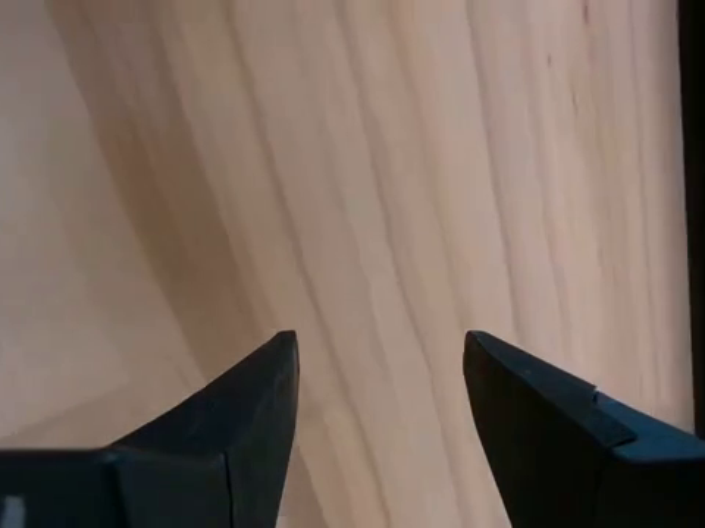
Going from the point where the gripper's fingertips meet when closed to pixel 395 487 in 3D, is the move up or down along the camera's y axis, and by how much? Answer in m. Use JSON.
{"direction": "down", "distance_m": 0.087}

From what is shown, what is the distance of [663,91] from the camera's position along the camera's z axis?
0.867 ft

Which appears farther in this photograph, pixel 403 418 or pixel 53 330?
pixel 403 418

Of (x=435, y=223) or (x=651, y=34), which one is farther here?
(x=651, y=34)

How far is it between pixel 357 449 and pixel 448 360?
0.060m

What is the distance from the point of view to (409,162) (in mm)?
202

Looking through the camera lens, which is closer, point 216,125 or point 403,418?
point 216,125

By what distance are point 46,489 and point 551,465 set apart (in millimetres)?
66

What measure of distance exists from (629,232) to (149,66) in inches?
10.23

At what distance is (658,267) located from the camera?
291 mm

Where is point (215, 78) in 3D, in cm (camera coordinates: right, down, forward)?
(-4.7, -6.4, 16.2)

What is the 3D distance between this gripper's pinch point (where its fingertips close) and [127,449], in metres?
0.078

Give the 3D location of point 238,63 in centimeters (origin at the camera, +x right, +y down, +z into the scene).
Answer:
(-4.0, -7.0, 16.5)

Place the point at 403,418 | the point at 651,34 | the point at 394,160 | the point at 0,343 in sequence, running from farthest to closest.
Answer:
the point at 651,34 > the point at 403,418 > the point at 394,160 > the point at 0,343

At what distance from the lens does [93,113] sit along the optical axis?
14.8cm

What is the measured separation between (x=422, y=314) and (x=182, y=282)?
0.106 m

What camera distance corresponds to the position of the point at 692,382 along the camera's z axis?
319mm

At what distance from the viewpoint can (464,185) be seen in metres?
0.217

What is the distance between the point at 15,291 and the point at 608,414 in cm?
16.2

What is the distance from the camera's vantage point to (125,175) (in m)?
0.154

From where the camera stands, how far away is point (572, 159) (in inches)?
9.67

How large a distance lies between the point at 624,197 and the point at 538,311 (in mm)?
85

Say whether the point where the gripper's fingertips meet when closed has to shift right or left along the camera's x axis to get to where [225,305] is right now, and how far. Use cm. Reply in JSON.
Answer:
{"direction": "left", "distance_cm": 5.6}

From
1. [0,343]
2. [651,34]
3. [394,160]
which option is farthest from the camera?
[651,34]

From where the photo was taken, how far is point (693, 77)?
0.266m

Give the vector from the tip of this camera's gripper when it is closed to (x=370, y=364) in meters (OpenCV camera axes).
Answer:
(-0.001, 0.025, 0.099)

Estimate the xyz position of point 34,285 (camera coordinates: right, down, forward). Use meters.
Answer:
(-0.100, 0.007, 0.147)
